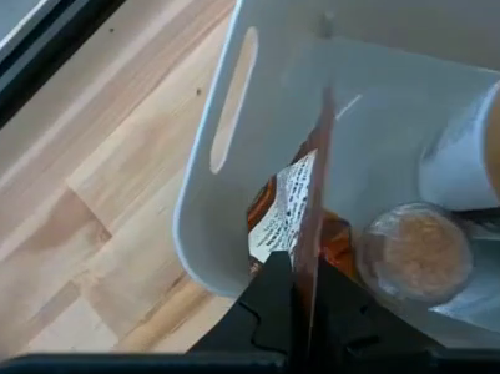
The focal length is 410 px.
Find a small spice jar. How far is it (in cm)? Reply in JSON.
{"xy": [415, 254], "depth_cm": 13.3}
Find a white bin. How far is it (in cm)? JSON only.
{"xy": [438, 28], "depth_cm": 20.2}
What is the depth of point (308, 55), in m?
0.21
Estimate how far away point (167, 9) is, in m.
0.23
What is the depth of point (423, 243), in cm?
13.4
